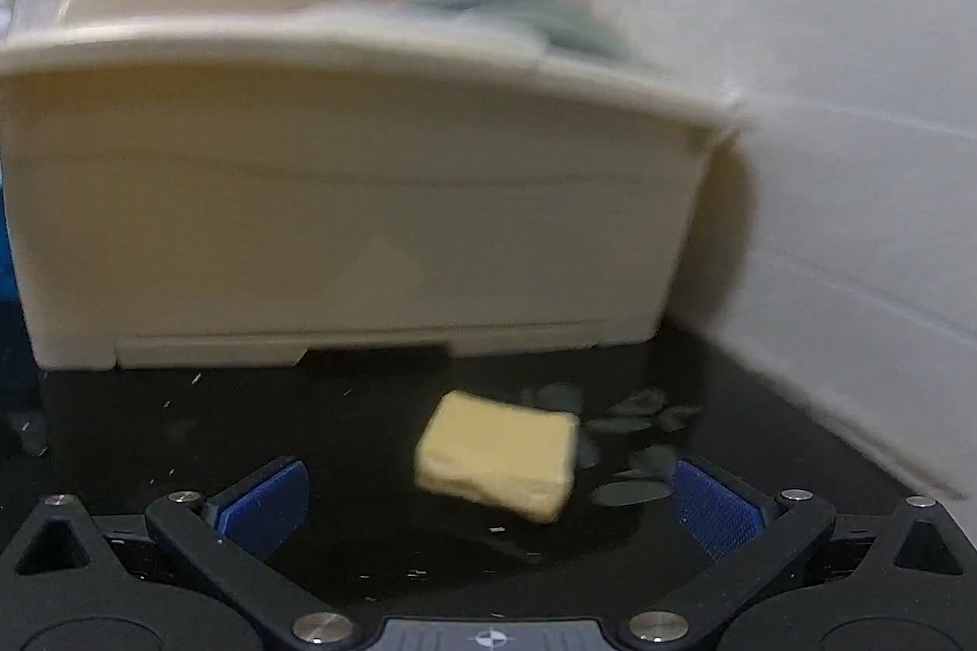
More than 4 cm wide: is that true of the yellow sponge? Yep
